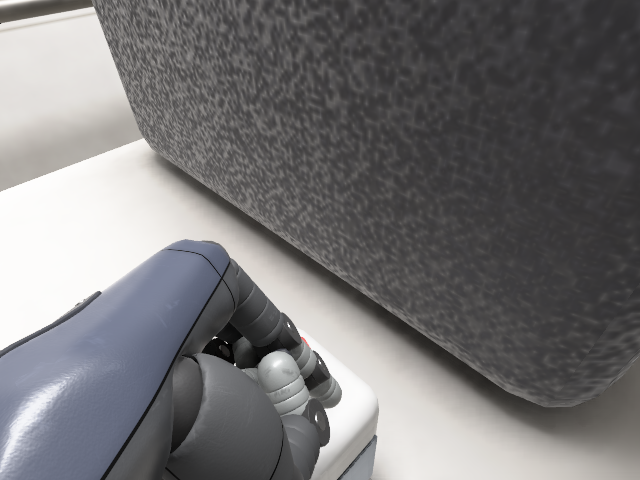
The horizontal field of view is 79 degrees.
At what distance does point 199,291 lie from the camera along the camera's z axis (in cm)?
11.2

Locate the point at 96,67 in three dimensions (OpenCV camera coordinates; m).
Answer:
(-0.781, -0.603, 1.367)

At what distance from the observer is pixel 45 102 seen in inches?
51.52

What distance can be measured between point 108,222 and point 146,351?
58.5 cm

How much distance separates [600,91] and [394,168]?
0.137 meters

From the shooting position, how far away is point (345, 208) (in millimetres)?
363

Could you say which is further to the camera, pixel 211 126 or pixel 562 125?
pixel 211 126

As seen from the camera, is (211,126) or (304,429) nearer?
(304,429)

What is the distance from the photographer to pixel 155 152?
2.479ft

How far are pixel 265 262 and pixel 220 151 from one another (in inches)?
5.99

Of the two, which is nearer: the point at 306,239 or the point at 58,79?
the point at 306,239

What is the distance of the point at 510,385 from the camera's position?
32.5 cm

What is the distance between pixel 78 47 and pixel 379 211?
1.436m

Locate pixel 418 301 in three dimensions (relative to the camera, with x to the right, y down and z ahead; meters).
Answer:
(0.089, 0.055, 0.353)

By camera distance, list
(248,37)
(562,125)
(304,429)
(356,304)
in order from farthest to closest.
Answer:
1. (356,304)
2. (248,37)
3. (562,125)
4. (304,429)

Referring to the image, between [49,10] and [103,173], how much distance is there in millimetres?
650

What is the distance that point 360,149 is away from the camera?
1.019 feet

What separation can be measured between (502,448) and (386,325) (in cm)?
15.3

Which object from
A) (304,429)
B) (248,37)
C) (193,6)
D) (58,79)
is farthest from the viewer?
(58,79)

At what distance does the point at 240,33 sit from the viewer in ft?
1.139

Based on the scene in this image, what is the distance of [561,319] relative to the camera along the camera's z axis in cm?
25.7

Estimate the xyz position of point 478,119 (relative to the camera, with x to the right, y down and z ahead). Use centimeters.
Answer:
(9.3, -7.0, 22.8)

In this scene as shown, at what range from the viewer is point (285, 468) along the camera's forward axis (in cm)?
10.5
